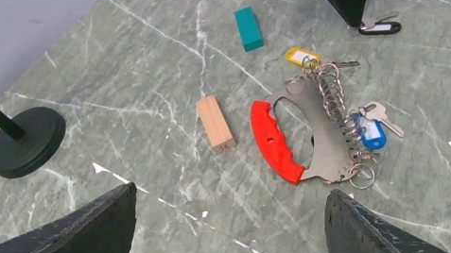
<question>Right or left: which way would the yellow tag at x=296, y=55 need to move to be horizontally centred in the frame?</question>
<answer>left</answer>
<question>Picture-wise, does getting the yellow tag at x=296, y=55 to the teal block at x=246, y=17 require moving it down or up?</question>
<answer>up</answer>
